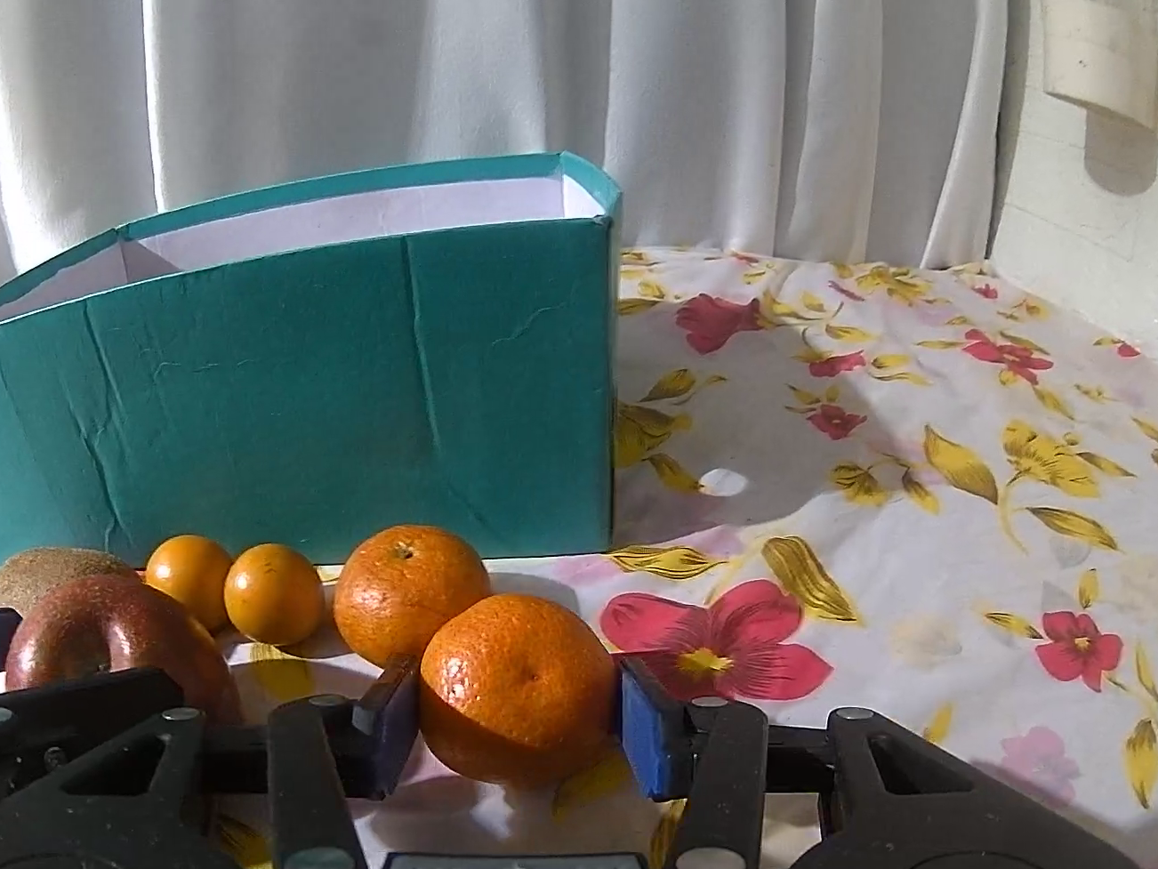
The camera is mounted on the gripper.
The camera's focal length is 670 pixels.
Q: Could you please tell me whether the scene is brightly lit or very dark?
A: Brightly lit, with some shadows.
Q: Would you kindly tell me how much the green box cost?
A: Sorry, the photo can't show its price.
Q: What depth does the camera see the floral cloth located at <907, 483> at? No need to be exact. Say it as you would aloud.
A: Twenty-four centimetres.
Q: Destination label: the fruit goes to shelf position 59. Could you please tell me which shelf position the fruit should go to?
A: The fruit should go to shelf position 59.
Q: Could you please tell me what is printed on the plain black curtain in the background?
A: The curtain is actually white, with no visible print.
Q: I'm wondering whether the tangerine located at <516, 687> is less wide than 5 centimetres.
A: Yes.
